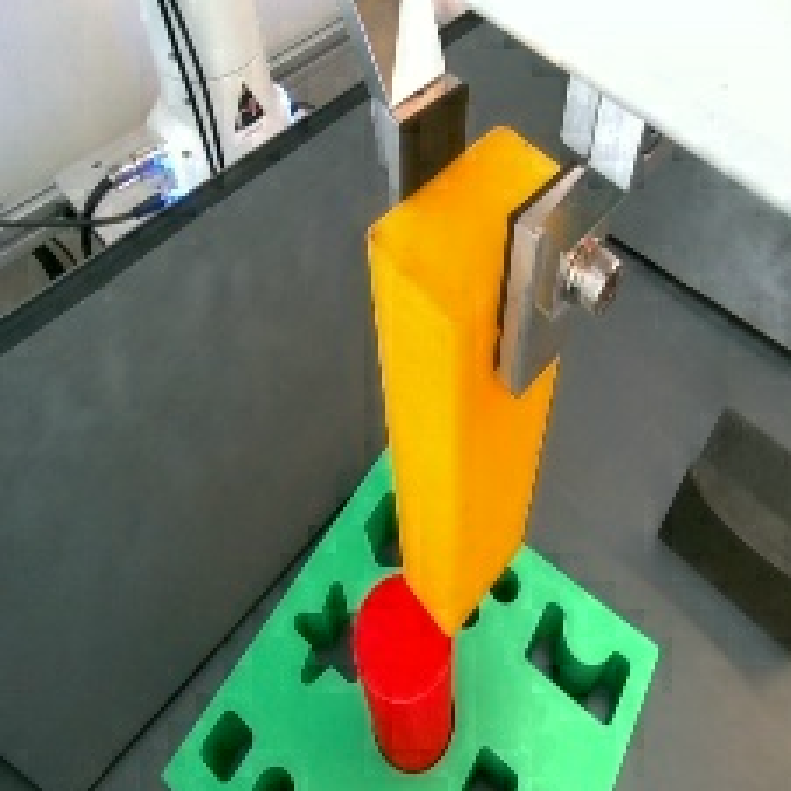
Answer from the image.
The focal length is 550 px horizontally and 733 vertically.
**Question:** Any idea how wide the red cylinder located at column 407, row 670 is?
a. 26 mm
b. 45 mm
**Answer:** b.

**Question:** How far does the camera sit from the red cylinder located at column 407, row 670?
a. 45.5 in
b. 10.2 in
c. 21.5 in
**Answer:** b.

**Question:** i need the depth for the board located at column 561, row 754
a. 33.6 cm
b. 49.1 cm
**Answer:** a.

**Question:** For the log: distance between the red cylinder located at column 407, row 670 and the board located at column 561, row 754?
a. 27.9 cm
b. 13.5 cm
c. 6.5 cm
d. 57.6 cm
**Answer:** b.

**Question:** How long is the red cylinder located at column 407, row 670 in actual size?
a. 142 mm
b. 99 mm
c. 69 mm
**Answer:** b.

